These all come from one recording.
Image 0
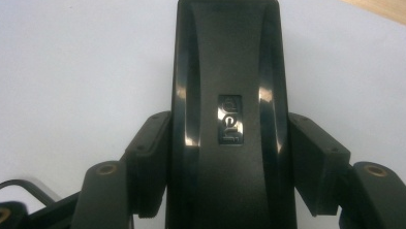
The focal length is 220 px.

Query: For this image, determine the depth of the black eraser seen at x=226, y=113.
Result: 8.4 cm
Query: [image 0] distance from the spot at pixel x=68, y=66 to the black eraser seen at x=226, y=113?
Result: 15.6 cm
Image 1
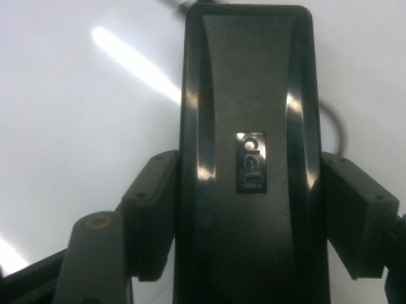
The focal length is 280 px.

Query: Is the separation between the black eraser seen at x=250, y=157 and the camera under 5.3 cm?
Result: Nope
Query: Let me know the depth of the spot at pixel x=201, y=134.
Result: 8.7 cm
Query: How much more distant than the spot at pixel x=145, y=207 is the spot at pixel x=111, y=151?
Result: 6.3 cm
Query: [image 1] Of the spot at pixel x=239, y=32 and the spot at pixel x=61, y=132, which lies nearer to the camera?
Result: The spot at pixel x=239, y=32
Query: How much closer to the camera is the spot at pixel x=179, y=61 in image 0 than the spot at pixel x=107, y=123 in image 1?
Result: 4.0 cm
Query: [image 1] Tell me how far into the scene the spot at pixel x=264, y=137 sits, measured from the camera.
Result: 8.4 cm
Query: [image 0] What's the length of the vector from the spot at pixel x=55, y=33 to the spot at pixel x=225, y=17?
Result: 17.3 cm
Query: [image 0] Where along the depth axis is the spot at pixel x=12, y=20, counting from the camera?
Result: 20.3 cm
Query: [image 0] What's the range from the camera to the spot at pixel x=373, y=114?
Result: 14.8 cm
